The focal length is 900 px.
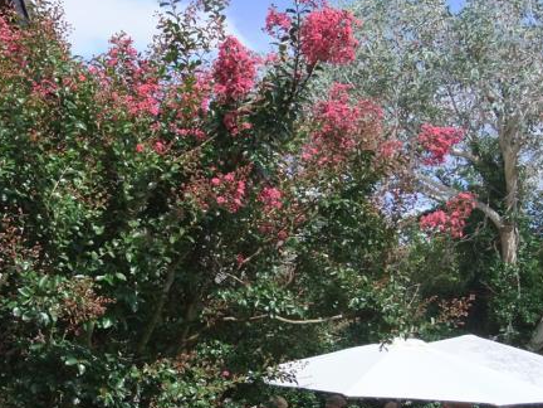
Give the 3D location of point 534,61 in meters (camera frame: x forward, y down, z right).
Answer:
(14.02, -2.19, 4.05)

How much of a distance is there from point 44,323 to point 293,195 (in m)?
1.57

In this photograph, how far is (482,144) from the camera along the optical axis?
15551 mm

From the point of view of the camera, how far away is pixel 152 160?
4.53 metres

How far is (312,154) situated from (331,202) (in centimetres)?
31

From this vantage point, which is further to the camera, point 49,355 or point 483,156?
point 483,156

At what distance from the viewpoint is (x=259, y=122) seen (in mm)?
4938

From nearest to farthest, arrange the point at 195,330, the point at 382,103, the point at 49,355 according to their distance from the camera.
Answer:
the point at 49,355 < the point at 195,330 < the point at 382,103

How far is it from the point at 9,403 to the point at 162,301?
3.05 ft

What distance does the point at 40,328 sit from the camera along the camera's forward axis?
181 inches

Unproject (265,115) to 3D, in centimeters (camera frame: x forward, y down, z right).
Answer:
(495, -48, -3)

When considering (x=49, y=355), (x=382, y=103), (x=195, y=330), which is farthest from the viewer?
(x=382, y=103)

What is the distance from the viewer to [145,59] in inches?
202

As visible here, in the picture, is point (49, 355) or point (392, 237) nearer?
point (49, 355)

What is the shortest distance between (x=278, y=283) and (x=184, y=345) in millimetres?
647

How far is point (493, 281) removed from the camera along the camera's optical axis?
14.9 m

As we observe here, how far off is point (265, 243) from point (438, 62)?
394 inches

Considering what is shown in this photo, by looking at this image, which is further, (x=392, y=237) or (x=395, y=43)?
(x=395, y=43)

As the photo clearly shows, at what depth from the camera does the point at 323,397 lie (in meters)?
15.3

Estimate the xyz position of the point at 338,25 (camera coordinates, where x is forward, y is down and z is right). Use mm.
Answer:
(4650, -903, 342)

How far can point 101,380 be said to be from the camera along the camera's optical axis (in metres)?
4.40

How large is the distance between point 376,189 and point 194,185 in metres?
1.27

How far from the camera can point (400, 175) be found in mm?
5583
